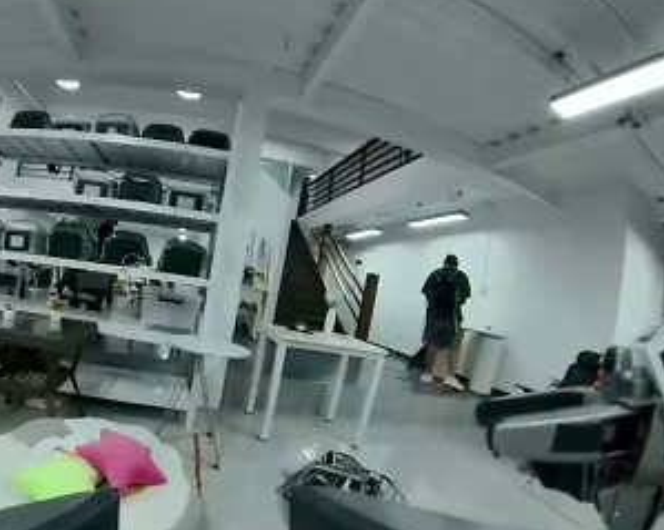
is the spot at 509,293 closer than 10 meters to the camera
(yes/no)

Yes.

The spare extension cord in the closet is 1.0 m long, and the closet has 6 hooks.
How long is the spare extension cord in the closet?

The spare extension cord is 1.0 m long.

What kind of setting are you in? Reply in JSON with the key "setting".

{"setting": "indoor workshop or storage space"}

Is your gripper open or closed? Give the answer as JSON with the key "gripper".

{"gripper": "open"}

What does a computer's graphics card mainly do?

It mainly renders the images and video that are shown on the screen.

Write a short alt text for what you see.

A person stands near the far wall of a white-walled room with loaded shelves, a staircase and a white table.

